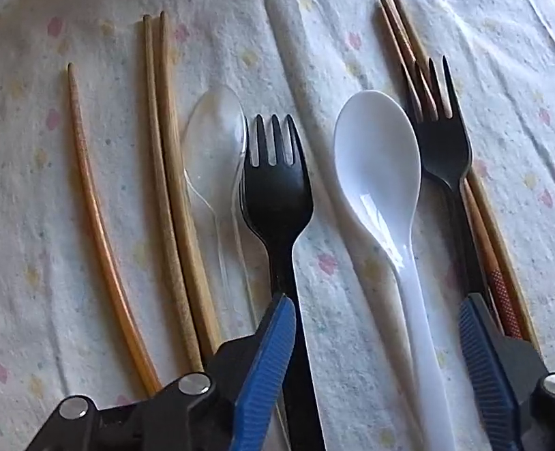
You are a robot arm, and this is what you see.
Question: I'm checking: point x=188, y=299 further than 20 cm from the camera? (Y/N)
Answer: N

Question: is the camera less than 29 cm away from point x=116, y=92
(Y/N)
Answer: Y

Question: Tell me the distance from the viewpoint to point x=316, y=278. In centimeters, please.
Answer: 15.9 cm

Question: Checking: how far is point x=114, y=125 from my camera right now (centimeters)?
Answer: 16.0 cm

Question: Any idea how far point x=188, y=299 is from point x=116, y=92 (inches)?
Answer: 3.5 in

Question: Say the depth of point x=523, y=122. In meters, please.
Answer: 0.186 m

